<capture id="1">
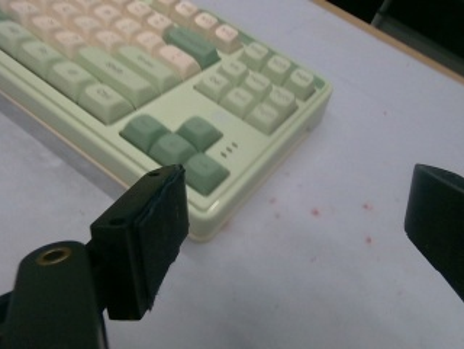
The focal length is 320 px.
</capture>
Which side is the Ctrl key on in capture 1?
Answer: left
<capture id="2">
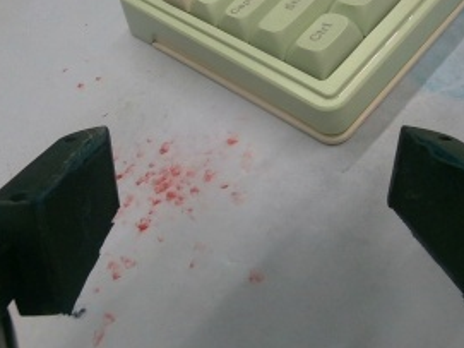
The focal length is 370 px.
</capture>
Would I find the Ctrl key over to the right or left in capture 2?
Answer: right
